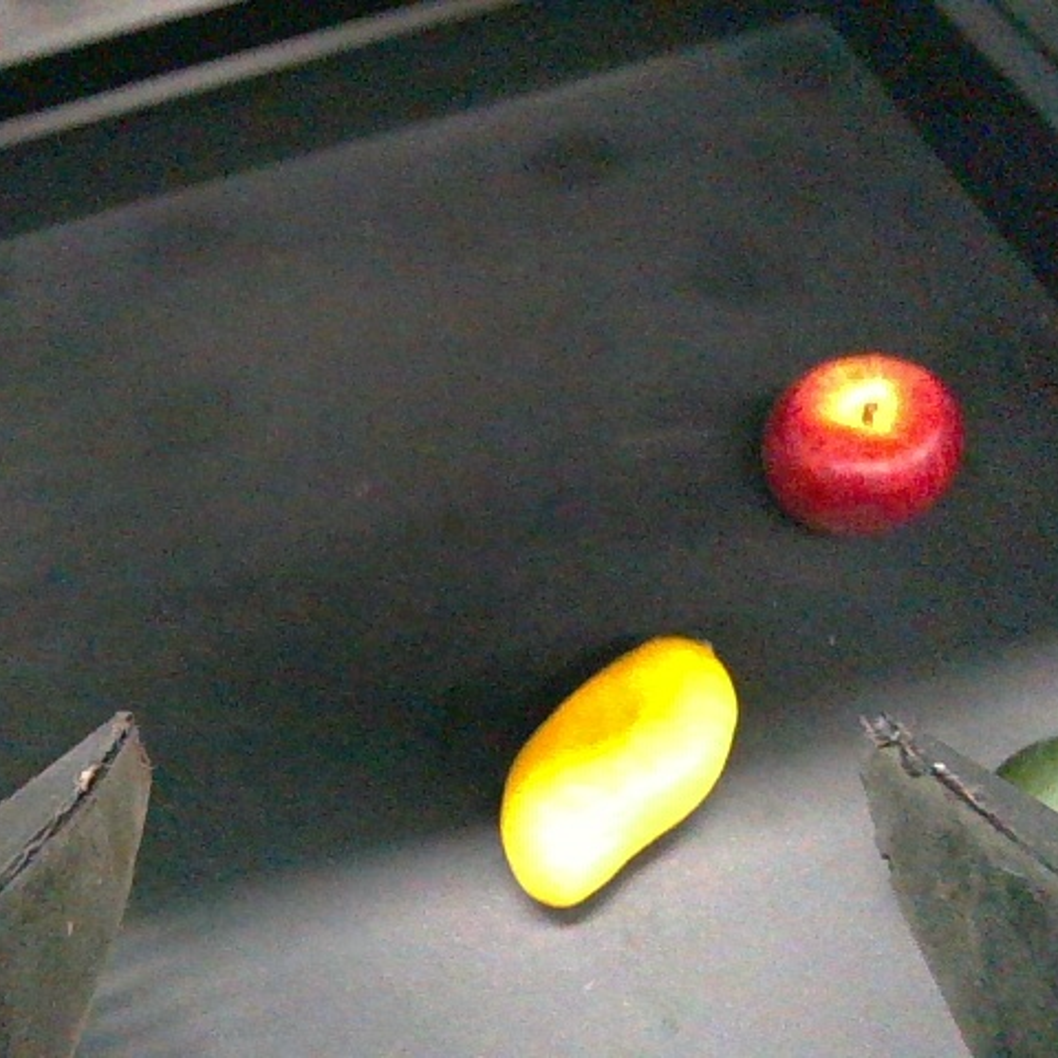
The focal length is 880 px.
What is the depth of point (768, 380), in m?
0.464
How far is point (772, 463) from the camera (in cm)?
41.5
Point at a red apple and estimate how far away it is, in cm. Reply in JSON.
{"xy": [860, 439], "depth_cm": 37.9}
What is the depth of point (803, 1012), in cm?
33.1
